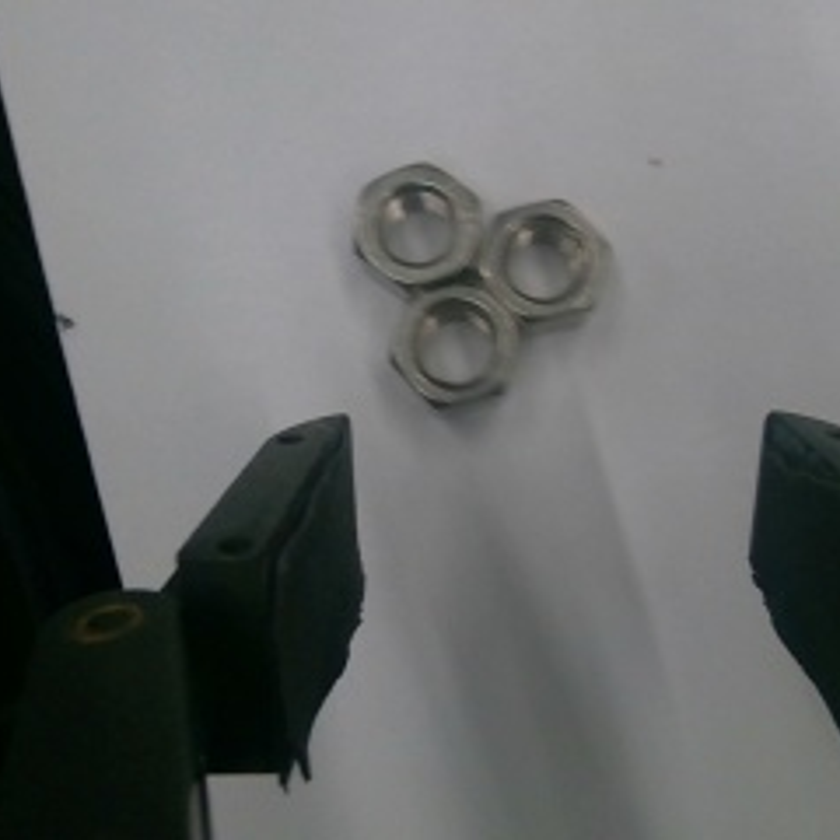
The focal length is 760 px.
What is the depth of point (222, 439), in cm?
13.9
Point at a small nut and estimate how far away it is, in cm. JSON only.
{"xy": [418, 260], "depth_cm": 14.1}
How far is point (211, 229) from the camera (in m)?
0.14
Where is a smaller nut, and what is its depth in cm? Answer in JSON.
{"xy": [540, 232], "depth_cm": 13.9}
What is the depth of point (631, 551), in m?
0.14
